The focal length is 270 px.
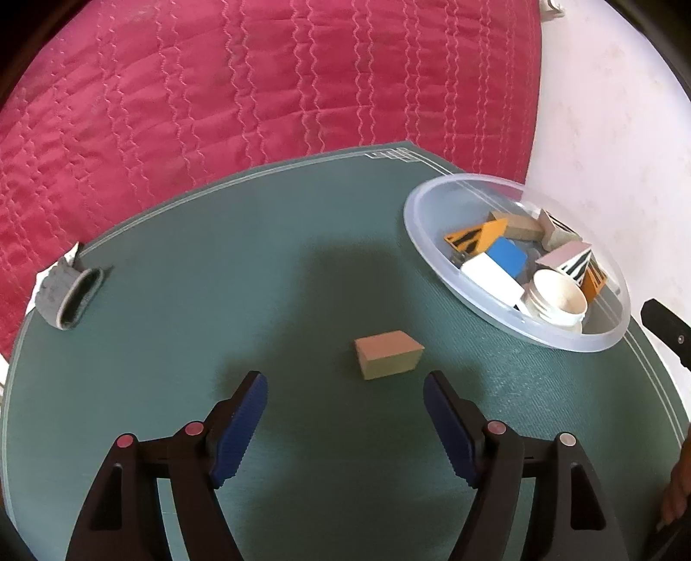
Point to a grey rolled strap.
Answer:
[69, 298]

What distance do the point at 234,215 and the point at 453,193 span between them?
235mm

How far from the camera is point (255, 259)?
215 mm

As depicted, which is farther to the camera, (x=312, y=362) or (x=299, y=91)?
(x=299, y=91)

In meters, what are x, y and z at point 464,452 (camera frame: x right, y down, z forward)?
(0.036, 0.047, 0.068)

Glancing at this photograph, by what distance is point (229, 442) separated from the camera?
2.76 inches

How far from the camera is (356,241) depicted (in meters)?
0.225

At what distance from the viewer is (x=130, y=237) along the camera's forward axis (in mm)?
269

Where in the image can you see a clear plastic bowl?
[432,255]

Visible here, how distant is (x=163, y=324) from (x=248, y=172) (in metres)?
0.289

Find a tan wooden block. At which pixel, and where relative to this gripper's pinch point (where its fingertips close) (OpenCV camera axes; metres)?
[389, 360], offset (0.022, -0.005, 0.002)

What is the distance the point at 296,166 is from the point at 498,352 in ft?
1.177

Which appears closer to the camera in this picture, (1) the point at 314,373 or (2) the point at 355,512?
(2) the point at 355,512

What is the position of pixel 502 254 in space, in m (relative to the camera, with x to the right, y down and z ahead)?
(0.117, -0.037, 0.175)

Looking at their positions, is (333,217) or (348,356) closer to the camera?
(348,356)

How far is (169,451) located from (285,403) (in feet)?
0.266

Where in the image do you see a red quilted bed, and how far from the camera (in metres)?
(259, 108), 0.311 metres

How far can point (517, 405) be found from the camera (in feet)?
0.405

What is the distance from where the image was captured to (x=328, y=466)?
112mm

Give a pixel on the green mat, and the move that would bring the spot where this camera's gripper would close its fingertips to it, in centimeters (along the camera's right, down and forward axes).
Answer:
(259, 302), offset (-6.2, -3.5, 5.2)

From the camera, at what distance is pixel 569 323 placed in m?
0.131

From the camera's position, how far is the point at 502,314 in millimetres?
125
